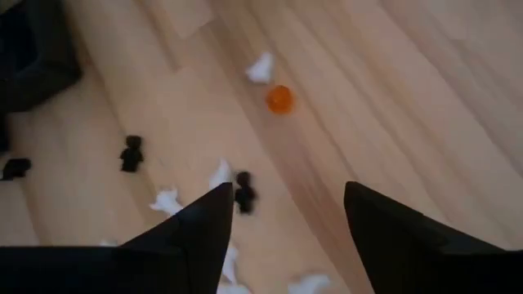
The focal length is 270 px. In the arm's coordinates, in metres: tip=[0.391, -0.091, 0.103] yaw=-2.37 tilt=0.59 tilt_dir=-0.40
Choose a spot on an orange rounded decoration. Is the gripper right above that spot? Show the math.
Orange rounded decoration: pixel (280, 100)
Where the gripper would land: (310, 194)
Gap right in the picture ~ -0.022 m
Gap up in the picture ~ 0.077 m
Picture right, in the arm's axes = (cos(yaw), sin(yaw)) = (cos(-2.37), sin(-2.37)) = (-0.717, -0.697)
Picture up, in the arm's axes = (-sin(yaw), cos(yaw)) = (0.697, -0.717)
Move = gap right * picture right + gap up * picture up = -0.022 * (-0.717, -0.697) + 0.077 * (0.697, -0.717) = (0.069, -0.040) m
New position = tip + move = (0.391, -0.091) + (0.069, -0.040) = (0.460, -0.131) m
Distance to move = sqrt(0.069**2 + (-0.040)**2) = 0.080 m
Lined up (within 0.02 m)? 0.080 >= 0.02, so no
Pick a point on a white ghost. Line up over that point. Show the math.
White ghost: pixel (258, 73)
Where the gripper would land: (310, 194)
Gap right in the picture ~ -0.040 m
Gap up in the picture ~ 0.102 m
Picture right, in the arm's axes = (cos(yaw), sin(yaw)) = (cos(-2.37), sin(-2.37)) = (-0.717, -0.697)
Picture up, in the arm's axes = (-sin(yaw), cos(yaw)) = (0.697, -0.717)
Move = gap right * picture right + gap up * picture up = -0.040 * (-0.717, -0.697) + 0.102 * (0.697, -0.717) = (0.100, -0.045) m
New position = tip + move = (0.391, -0.091) + (0.100, -0.045) = (0.491, -0.136) m
Distance to move = sqrt(0.100**2 + (-0.045)**2) = 0.110 m
Lined up to begin with (within 0.02 m)? 0.110 >= 0.02, so no
